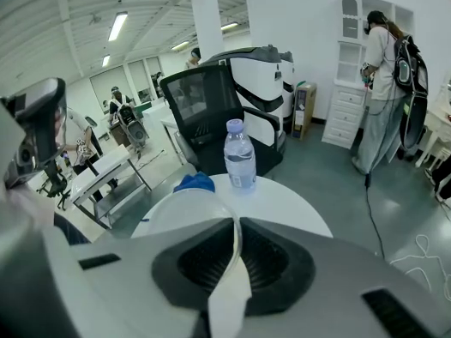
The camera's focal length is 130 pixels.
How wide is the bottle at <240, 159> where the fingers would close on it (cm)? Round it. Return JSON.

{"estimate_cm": 6}

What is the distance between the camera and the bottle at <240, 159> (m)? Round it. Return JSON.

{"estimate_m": 0.26}

